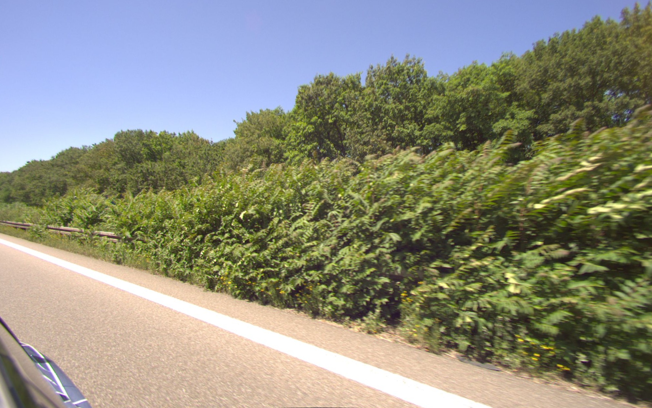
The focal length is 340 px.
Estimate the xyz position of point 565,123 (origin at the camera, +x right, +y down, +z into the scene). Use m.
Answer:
(19.38, -6.09, 26.86)

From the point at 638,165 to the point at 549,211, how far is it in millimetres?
777

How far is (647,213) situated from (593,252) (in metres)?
0.66

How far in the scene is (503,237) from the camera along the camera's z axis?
11.2 ft

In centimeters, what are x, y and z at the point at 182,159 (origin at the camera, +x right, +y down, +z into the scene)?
(-2866, -878, 7017)

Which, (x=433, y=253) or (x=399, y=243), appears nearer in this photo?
(x=433, y=253)

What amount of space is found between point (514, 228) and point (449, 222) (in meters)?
0.74

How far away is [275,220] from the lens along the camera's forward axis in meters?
6.08

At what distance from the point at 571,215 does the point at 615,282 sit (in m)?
0.79

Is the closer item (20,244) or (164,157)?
(20,244)

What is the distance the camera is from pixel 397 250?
14.4 feet

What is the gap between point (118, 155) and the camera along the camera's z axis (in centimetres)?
7923

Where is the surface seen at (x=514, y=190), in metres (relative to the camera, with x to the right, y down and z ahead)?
(2.05, -0.12, 3.60)

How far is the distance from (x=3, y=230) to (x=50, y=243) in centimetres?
1261

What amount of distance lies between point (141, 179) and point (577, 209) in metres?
73.3

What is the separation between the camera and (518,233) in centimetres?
376

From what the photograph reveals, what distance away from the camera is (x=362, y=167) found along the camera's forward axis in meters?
5.73

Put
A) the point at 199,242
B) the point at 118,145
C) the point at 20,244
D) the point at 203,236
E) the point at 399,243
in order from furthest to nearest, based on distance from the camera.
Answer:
1. the point at 118,145
2. the point at 20,244
3. the point at 199,242
4. the point at 203,236
5. the point at 399,243

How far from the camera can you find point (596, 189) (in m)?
3.33

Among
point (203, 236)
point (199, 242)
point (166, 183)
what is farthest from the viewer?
point (166, 183)

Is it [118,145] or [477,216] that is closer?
[477,216]

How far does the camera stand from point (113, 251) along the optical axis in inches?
386

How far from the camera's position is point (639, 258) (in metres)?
2.73
